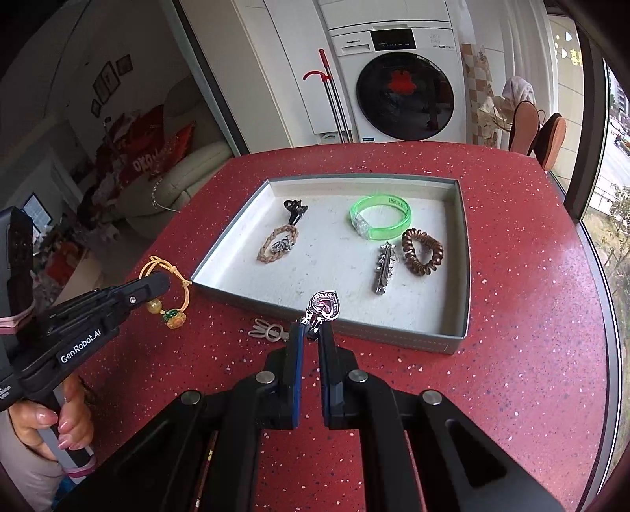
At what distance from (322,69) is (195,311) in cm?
106.1

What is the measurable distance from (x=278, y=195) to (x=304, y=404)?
316mm

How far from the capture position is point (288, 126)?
40.66 inches

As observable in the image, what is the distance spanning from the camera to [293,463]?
149 millimetres

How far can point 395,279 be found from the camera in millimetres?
228

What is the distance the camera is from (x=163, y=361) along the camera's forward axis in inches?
9.80

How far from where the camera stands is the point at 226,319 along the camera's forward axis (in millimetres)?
264

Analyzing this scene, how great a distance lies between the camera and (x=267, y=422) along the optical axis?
0.203 ft

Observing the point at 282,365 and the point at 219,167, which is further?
the point at 219,167

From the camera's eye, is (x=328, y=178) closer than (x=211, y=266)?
No

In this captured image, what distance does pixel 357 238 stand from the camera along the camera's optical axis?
27.7 centimetres

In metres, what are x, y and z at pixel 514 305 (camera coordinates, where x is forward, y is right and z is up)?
(0.168, 0.198, -0.034)

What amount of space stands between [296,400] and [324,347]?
27 millimetres

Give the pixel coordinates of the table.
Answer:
[532,315]

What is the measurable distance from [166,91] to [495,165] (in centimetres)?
255.9

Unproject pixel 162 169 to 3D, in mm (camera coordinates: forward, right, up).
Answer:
(1265, -952, 649)

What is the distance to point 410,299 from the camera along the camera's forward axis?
0.687 feet

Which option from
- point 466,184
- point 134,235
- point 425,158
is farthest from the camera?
point 134,235
